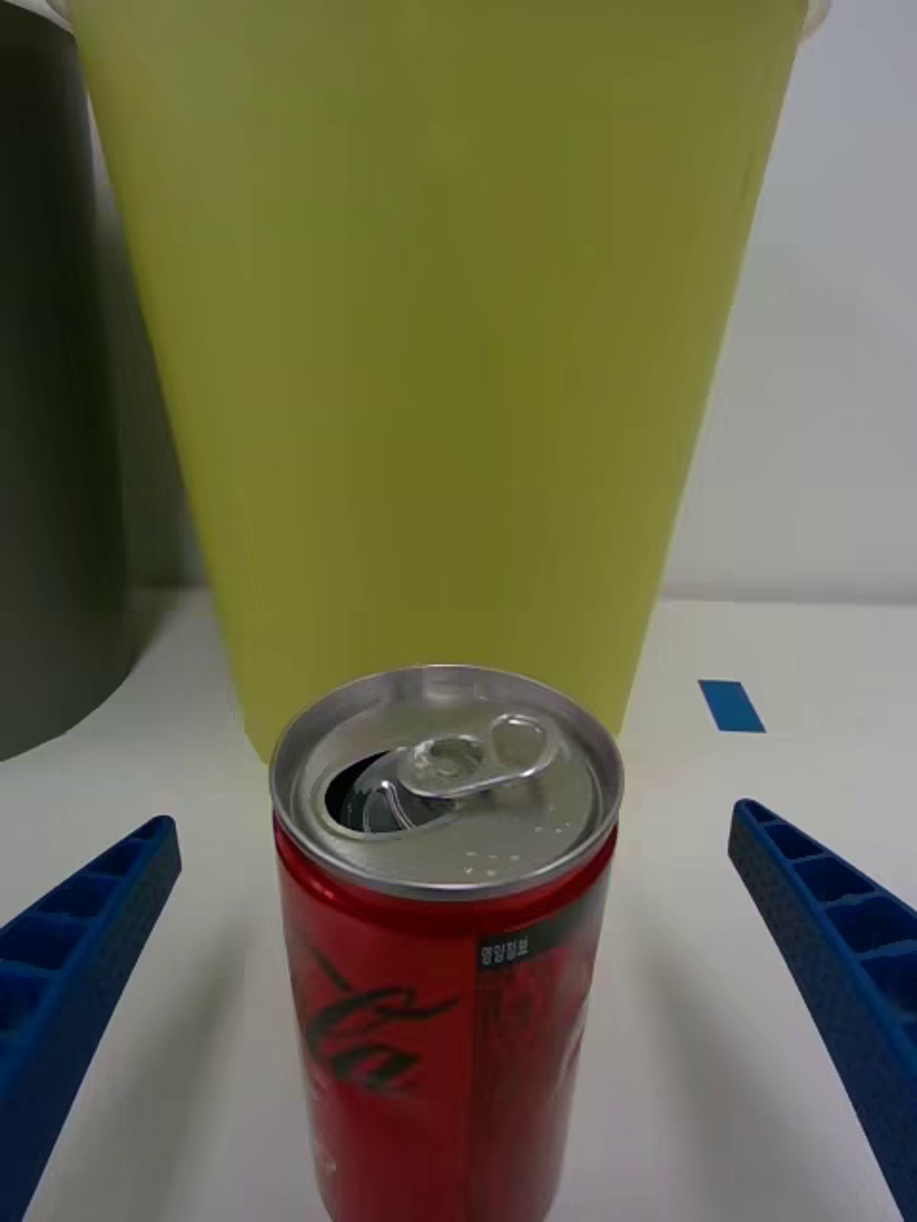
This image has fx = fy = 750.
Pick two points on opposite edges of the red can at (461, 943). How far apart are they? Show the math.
Physical size ~ 4.6 cm
Edges: (285, 943), (597, 943)
Size in pixels = 597 - 285 = 312 px
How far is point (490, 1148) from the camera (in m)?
0.117
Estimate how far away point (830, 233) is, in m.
0.328
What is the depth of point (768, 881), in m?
0.132
